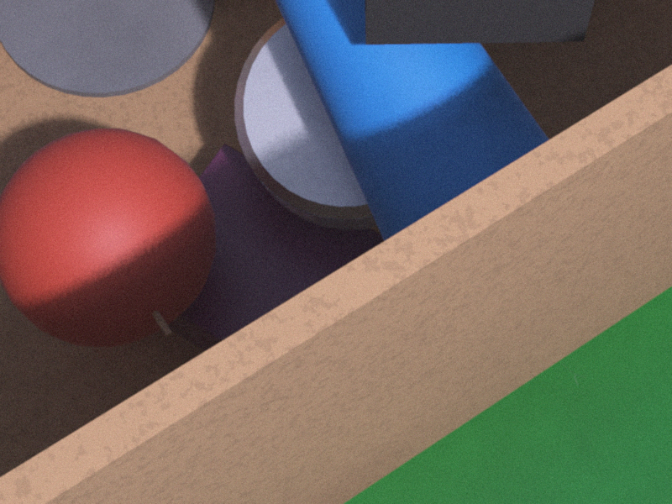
[request] which is nearer, point (545, 124) or point (527, 348)
Tell me briefly.
[reply] point (527, 348)
[request] What is the distance between the camera and point (262, 261)? [cm] A rough figure will do. Answer in a sentence.
[reply] I'd say 49 cm.
[request] Quick one: depth of point (187, 189)? [cm] A rough figure will do. Answer in a sentence.
[reply] It's about 44 cm away.
[request] Estimate the distance from the camera to point (201, 321). [cm] A rough figure will do. Answer in a sentence.
[reply] It's roughly 48 cm from the lens.
[request] the depth at point (237, 329)? [cm] A rough figure will do. Answer in a sentence.
[reply] The depth is 48 cm.
[request] distance from camera to point (260, 301)? [cm] A rough figure will do. Answer in a sentence.
[reply] It's 49 cm away.
